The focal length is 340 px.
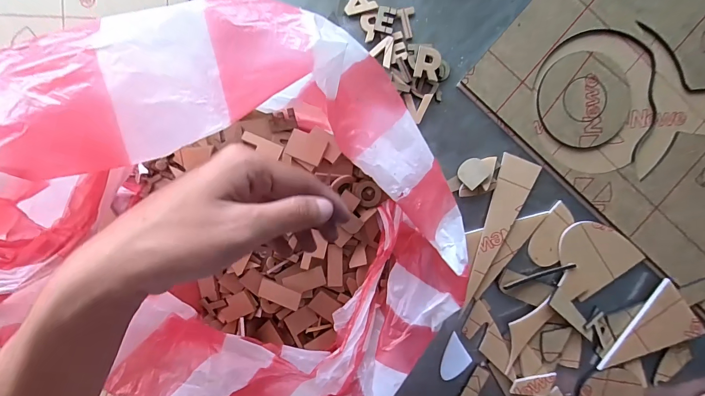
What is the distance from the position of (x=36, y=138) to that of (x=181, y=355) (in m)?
0.19

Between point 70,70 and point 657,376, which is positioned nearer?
point 70,70

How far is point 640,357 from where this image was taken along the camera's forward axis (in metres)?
0.37

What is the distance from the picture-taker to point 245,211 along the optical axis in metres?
0.17

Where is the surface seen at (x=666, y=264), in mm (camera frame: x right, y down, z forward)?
(335, 71, 358)

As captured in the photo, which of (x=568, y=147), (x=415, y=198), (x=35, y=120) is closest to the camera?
(x=35, y=120)

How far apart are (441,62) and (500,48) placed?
0.06 meters

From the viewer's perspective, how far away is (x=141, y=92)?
157 mm

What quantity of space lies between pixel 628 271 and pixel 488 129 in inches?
8.71

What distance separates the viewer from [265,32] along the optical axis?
6.66 inches

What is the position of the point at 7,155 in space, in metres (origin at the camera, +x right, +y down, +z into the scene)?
(-0.142, -0.018, 0.138)

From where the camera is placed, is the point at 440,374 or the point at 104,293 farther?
the point at 440,374

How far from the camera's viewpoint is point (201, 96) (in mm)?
172

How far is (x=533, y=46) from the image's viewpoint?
34.1 cm

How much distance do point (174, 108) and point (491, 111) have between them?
11.60 inches

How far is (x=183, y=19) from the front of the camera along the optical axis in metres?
0.16

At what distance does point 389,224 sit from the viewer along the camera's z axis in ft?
1.02

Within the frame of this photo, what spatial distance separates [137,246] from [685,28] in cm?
51.9

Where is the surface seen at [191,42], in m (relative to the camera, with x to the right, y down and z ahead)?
(-0.079, -0.077, 0.165)

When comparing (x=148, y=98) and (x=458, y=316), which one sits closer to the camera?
(x=148, y=98)

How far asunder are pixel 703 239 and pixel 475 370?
282 mm

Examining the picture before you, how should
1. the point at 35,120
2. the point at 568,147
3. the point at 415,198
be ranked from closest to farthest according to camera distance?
the point at 35,120 → the point at 415,198 → the point at 568,147

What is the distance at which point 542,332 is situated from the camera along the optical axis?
14.26 inches
